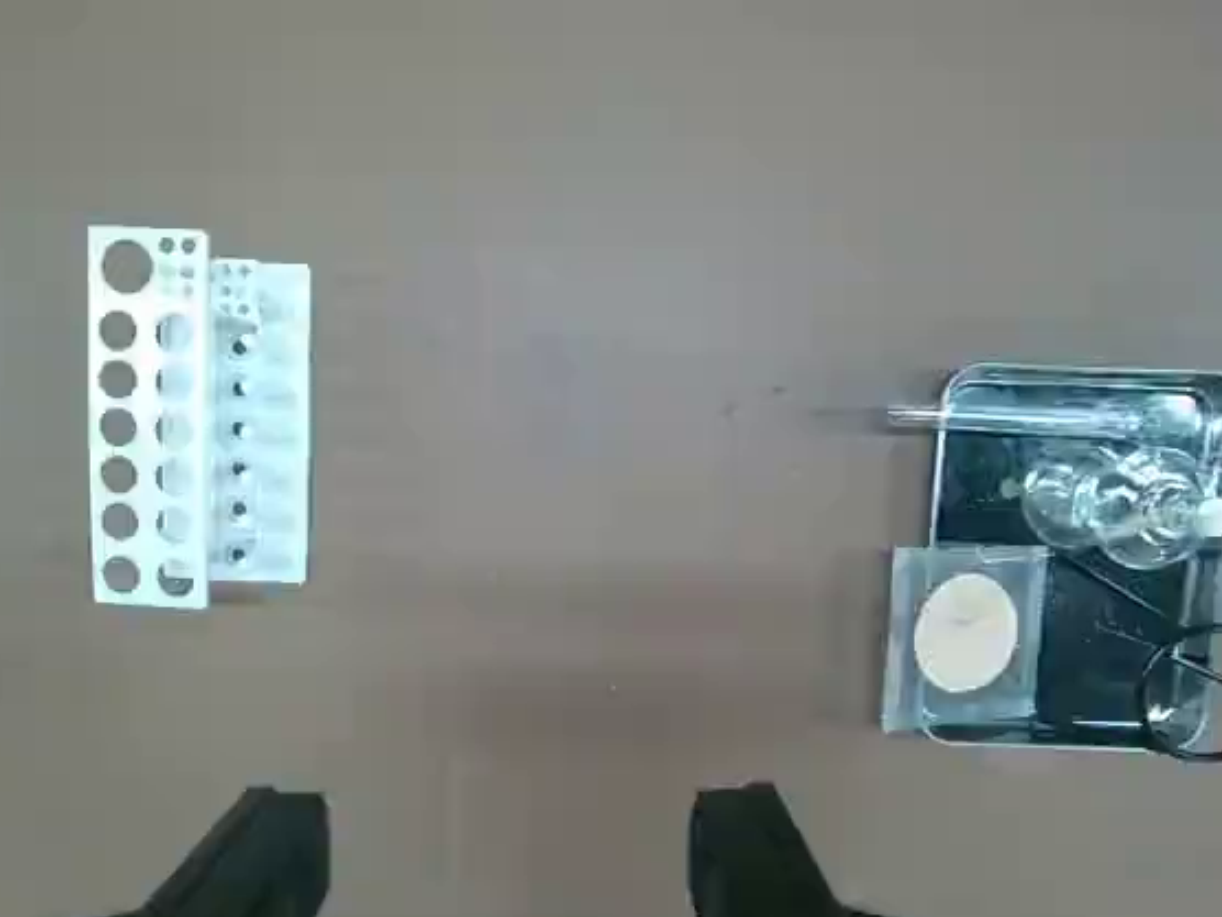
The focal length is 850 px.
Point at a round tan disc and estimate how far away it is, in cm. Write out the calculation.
Location: (965, 630)
Opposite edges: (967, 575), (967, 691)
Size in pixels = 691 - 575 = 116 px
Real size ≈ 8.1 cm
Distance = focal length * real size / size in pixels = 850 * 8.1 / 116 = 59.4 cm
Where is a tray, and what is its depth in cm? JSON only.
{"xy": [1082, 396], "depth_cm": 57.4}
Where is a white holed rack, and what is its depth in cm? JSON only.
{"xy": [196, 421], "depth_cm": 50.1}
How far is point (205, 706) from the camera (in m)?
0.616
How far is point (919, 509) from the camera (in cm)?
58.7
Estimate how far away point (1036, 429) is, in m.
0.578
